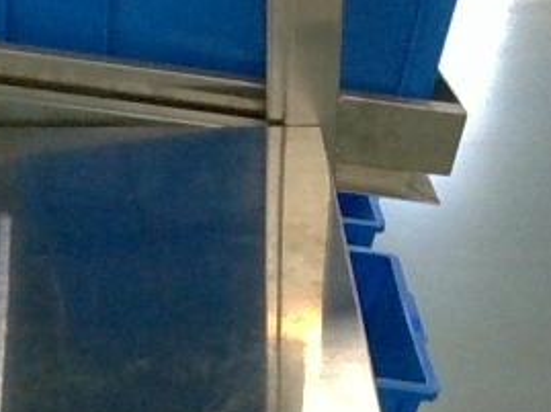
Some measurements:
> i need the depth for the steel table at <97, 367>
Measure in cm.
I'd say 44 cm.
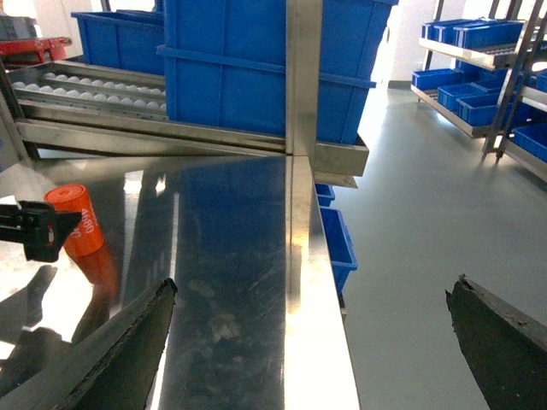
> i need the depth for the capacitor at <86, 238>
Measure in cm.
I'd say 44 cm.
